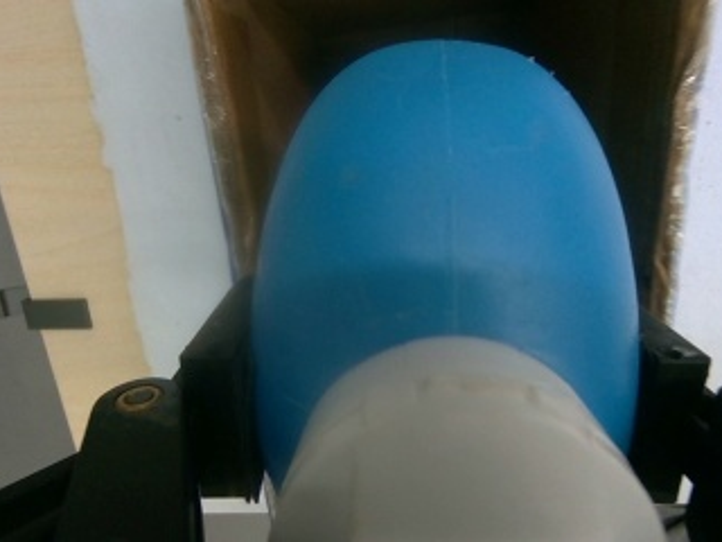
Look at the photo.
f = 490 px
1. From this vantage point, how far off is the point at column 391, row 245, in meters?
approximately 0.070 m
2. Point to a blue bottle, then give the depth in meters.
column 447, row 215, 0.070 m
